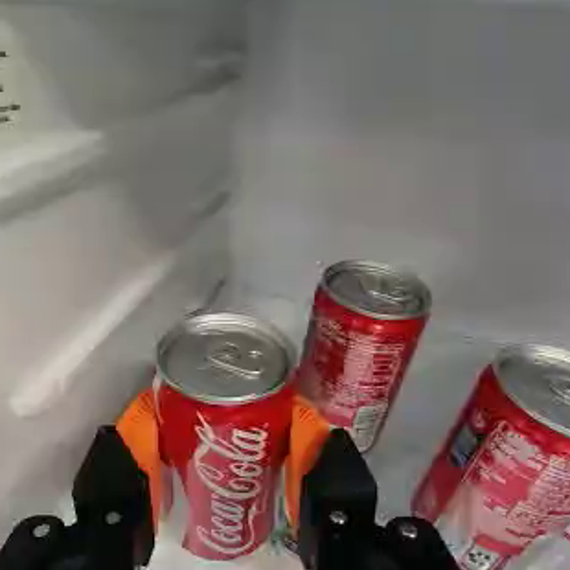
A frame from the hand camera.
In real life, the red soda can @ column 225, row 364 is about 11.1 cm long.
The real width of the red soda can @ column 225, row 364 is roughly 4.8 cm.
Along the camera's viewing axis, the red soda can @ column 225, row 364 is 16.2 cm out.
